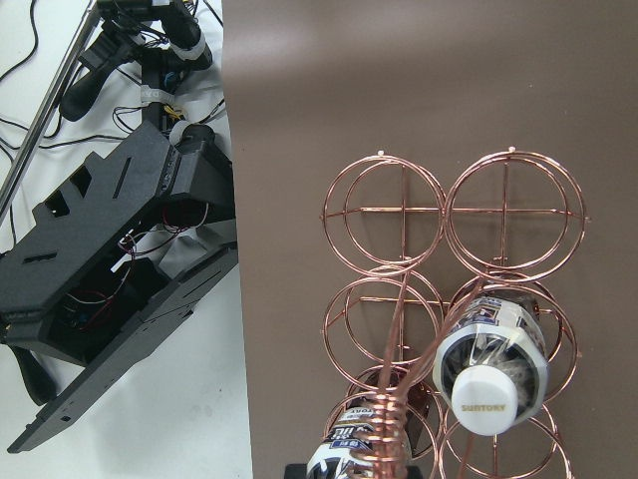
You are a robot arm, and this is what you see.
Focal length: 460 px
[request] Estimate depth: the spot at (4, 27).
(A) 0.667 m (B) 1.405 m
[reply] (A)
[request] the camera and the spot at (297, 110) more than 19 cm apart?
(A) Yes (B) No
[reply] (A)
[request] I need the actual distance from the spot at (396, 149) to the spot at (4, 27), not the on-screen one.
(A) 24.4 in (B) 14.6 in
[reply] (A)
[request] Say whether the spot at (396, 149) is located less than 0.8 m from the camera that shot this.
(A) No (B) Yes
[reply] (B)
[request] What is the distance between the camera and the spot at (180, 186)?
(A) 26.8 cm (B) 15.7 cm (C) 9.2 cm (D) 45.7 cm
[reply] (D)
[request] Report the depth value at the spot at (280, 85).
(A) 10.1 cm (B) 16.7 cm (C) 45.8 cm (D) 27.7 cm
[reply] (C)
